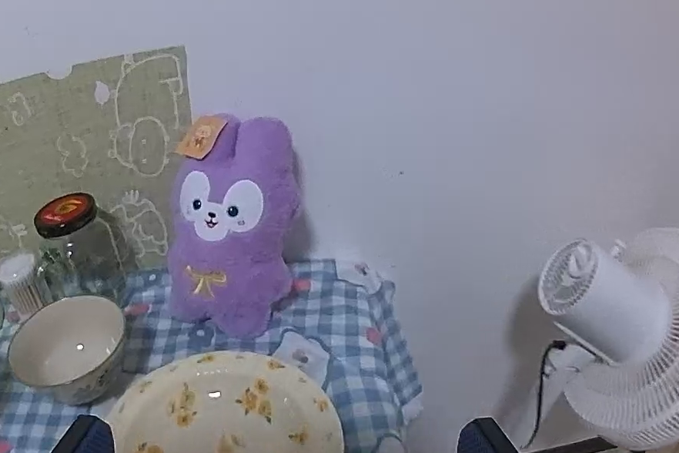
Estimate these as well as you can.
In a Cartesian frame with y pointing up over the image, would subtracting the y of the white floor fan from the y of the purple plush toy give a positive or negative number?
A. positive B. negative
A

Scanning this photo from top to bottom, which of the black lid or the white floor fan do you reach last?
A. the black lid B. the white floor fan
B

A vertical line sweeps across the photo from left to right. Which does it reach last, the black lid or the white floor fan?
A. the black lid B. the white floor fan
B

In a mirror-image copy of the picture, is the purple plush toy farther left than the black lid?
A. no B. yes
B

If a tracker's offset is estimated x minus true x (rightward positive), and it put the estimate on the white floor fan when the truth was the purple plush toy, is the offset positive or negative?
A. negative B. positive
B

